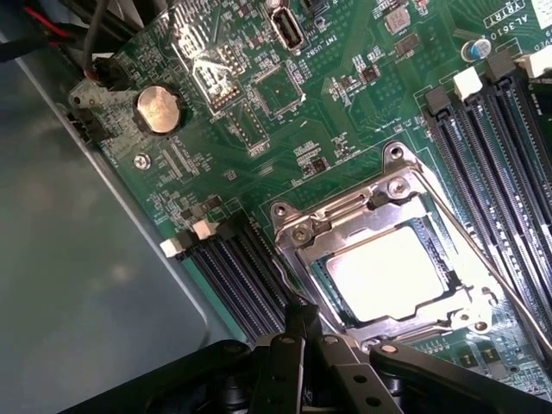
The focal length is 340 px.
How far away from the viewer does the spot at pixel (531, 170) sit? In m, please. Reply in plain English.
0.129 m from the camera.

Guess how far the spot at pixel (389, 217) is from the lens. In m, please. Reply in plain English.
It's roughly 0.142 m from the lens.

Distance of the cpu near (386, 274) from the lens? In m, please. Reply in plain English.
Approximately 0.152 m.

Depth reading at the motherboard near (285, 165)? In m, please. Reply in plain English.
0.151 m, roughly.

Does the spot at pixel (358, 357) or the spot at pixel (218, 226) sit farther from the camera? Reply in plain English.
That would be the spot at pixel (218, 226).

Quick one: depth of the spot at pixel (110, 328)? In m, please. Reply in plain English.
The depth is 0.132 m.

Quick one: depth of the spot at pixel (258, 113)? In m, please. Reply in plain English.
It's 0.145 m away.

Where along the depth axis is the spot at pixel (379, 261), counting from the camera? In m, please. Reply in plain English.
0.151 m or so.

